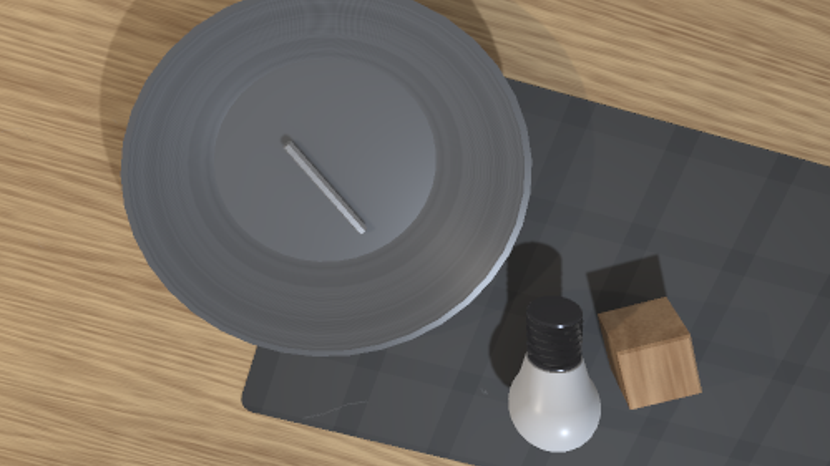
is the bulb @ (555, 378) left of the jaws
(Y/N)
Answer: N
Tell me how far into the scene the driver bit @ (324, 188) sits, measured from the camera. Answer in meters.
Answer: 0.439 metres
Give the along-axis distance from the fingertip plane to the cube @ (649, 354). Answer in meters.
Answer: 0.286 metres
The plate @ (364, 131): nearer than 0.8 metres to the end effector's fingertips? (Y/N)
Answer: Y
